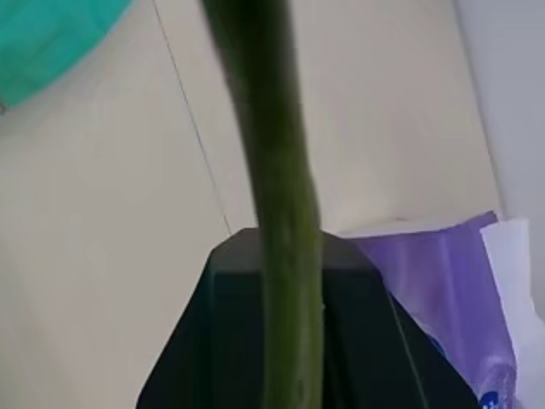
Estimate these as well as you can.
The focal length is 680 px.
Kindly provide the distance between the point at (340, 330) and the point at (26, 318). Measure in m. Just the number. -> 0.13
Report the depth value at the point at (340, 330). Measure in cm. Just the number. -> 7
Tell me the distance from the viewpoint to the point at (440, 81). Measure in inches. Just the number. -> 22
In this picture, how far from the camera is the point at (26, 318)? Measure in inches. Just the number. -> 7
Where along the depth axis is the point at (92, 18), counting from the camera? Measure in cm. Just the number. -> 19
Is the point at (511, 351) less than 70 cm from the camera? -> yes
